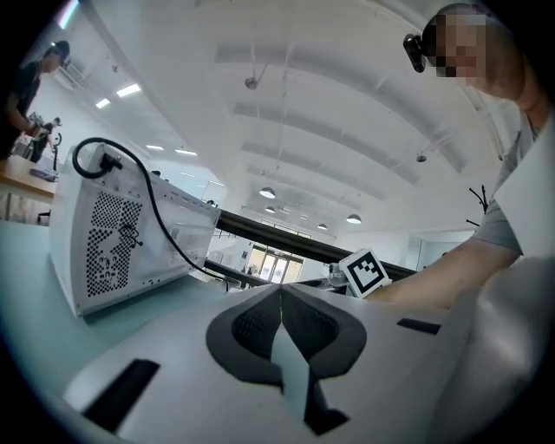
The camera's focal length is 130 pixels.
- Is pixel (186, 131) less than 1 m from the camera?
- No
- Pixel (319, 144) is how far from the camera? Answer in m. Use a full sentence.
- The camera sees pixel (319, 144) at a depth of 3.10 m.
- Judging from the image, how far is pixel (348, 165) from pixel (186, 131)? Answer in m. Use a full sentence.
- As the crow flies, pixel (348, 165) to pixel (186, 131) is 4.06 m.
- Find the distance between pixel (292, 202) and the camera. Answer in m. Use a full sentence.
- In this image, the depth of pixel (292, 202) is roughly 6.43 m.
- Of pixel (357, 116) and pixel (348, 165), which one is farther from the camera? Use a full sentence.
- Of the two, pixel (348, 165) and pixel (357, 116), the farther is pixel (348, 165).
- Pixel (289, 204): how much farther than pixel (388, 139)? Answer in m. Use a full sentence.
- Along the optical axis, pixel (289, 204) lies beyond pixel (388, 139) by 4.37 m.
